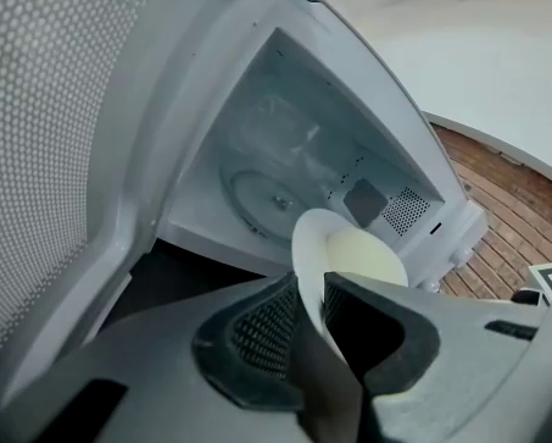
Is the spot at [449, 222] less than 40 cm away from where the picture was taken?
Yes.
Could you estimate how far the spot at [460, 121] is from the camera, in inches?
Looking through the camera, the spot at [460, 121] is about 20.7 in away.
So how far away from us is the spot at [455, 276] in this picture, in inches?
The spot at [455, 276] lies at roughly 22.0 in from the camera.
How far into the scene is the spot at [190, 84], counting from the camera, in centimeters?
Along the camera's viewing axis, the spot at [190, 84] is 6.6 cm out.
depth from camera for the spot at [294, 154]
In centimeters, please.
From where the picture was taken, the spot at [294, 154] is about 40.1 cm away.
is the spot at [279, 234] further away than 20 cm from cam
Yes.
